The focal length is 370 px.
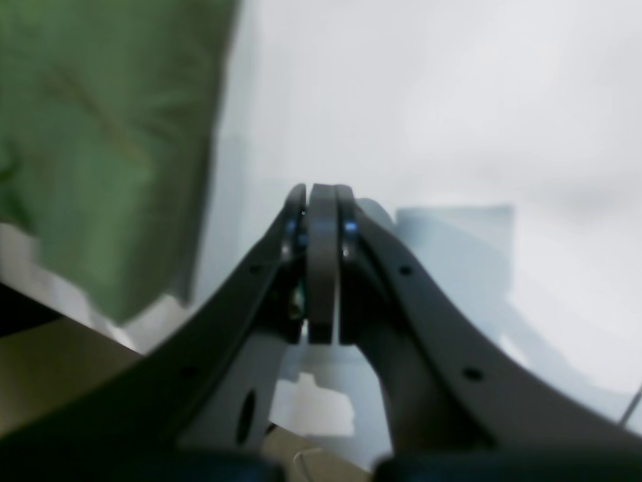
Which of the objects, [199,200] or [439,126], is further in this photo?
[199,200]

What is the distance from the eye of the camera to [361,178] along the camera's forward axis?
0.138 meters

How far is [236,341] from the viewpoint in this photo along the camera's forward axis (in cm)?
6.2

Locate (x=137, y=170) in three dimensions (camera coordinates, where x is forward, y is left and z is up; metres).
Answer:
(0.152, 0.076, 0.029)

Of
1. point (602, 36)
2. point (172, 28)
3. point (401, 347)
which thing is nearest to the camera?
point (401, 347)

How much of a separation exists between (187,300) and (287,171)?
0.093 m

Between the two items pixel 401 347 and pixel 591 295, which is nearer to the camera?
pixel 401 347

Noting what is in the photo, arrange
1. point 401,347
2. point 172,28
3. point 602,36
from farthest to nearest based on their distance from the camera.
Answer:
point 172,28 > point 602,36 > point 401,347

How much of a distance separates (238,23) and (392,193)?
0.291ft

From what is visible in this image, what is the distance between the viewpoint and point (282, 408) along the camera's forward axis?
18.6 centimetres

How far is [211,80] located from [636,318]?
0.176 m

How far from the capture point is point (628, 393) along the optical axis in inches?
4.76

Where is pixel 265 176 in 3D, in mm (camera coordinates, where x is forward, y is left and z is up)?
(154, 23, 27)

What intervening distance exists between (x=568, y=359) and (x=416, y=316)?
94 mm

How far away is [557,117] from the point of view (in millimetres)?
109

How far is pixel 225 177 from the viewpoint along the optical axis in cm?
16.3

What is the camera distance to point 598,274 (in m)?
0.115

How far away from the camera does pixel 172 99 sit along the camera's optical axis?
148 mm

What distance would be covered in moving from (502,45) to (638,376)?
11.6 cm

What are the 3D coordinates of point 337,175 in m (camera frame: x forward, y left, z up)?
(0.141, -0.006, 0.025)

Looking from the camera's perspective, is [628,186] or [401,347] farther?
[628,186]

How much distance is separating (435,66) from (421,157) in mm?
29

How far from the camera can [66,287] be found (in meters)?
0.238
